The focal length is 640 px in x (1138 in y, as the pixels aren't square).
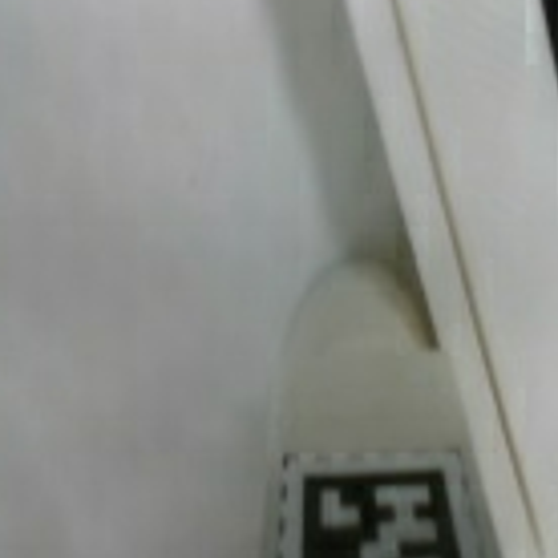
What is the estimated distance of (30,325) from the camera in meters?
0.144

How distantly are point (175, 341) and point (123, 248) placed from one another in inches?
0.62

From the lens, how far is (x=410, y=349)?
0.375 ft

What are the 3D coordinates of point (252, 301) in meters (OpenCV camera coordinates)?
(-0.006, 0.003, 0.141)

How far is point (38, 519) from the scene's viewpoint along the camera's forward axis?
15.2 centimetres

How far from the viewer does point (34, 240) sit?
14.1 cm

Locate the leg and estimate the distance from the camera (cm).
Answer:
(523,224), 10.9 cm

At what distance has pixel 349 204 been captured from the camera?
0.136m

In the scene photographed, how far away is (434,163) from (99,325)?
0.076 m

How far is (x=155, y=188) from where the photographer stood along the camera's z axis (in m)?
0.138

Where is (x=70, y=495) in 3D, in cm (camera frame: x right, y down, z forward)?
(-4.7, 2.8, 15.1)

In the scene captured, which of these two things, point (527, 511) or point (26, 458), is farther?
point (26, 458)

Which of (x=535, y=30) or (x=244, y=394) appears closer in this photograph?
(x=535, y=30)

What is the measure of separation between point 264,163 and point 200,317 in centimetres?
2.4

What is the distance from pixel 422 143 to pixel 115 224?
0.067 meters

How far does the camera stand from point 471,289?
0.368ft

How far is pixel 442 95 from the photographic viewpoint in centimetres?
10.6
